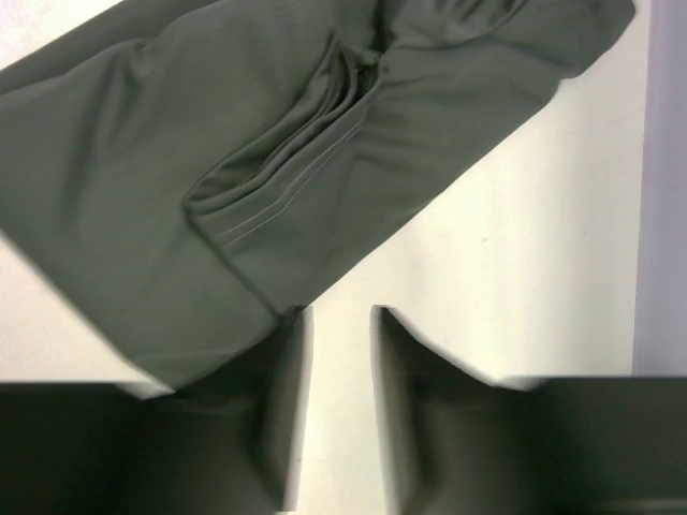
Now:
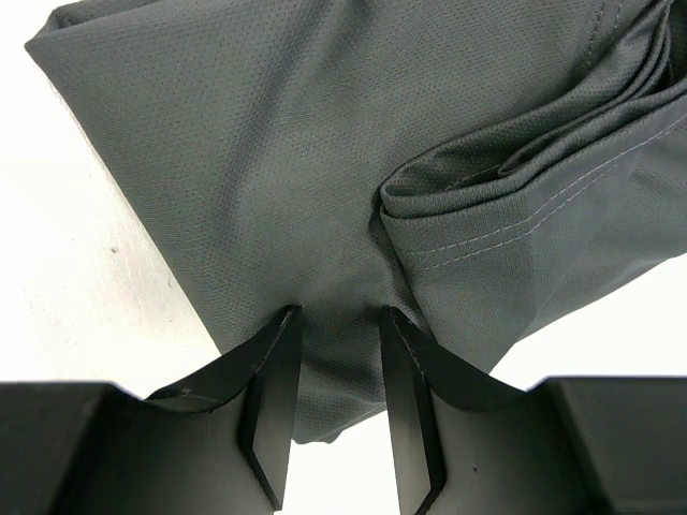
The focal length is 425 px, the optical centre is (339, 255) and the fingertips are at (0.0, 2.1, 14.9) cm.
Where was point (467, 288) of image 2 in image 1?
[262, 252]
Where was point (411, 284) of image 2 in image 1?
[225, 258]
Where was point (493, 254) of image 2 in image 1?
[267, 226]
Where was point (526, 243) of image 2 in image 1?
[286, 214]
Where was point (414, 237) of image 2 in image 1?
[213, 229]
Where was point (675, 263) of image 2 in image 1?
[432, 211]
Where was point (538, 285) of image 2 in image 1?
[310, 241]
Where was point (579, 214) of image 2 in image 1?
[322, 189]
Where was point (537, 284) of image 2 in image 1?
[309, 240]
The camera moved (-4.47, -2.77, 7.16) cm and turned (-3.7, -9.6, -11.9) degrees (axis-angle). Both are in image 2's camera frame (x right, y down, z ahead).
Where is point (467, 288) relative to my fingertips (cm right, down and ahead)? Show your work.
Same point in image 1: (262, 252)
Lens distortion: small
Corrected for the turn = (262, 252) rotated by (3.7, 9.6, 11.9) degrees = (338, 217)
Disparity in x = 338 − 467 = -129 px
Pixels from centre = 338 − 339 = -1 px
Depth = (focal length × move right − pixels from centre × move ahead) ÷ disparity = (425 × (-4.47) − (-1) × 7.16) ÷ (-129) = (-1899.75 − (-7.16)) ÷ (-129) = -1892.59 ÷ (-129) = 14.7 cm
Right of the camera = (x − centre x) × depth ÷ focal length = (467 − 339) × 14.7 ÷ 425 = 4.4 cm
Down from the camera = (y − centre y) × depth ÷ focal length = (288 − 255) × 14.7 ÷ 425 = 1.1 cm
From the fingertips = (right, down, depth) − fingertips = (4.4, 1.1, 14.7) − (0.0, 2.1, 14.9) = (4.4, -1.0, -0.2) cm
Between the fingers? maybe
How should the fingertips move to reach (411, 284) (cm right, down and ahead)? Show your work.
Same point in image 1: (225, 258)
Lens distortion: small
Corrected for the turn = (225, 258) rotated by (3.7, 9.6, 11.9) degrees = (303, 215)
Disparity in x = 303 − 411 = -108 px
Pixels from centre = 303 − 339 = -36 px
Depth = (focal length × move right − pixels from centre × move ahead) ÷ disparity = (425 × (-4.47) − (-36) × 7.16) ÷ (-108) = (-1899.75 − (-257.76)) ÷ (-108) = -1641.99 ÷ (-108) = 15.2 cm
Right of the camera = (x − centre x) × depth ÷ focal length = (411 − 339) × 15.2 ÷ 425 = 2.6 cm
Down from the camera = (y − centre y) × depth ÷ focal length = (284 − 255) × 15.2 ÷ 425 = 1.0 cm
From the fingertips = (right, down, depth) − fingertips = (2.6, 1.0, 15.2) − (0.0, 2.1, 14.9) = (2.6, -1.1, 0.3) cm
Between the fingers? maybe
